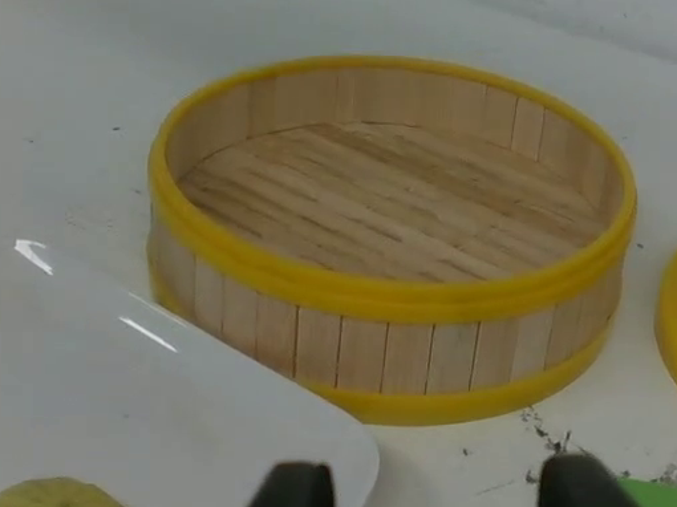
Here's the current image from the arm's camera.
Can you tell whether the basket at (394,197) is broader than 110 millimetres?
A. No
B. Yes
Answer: B
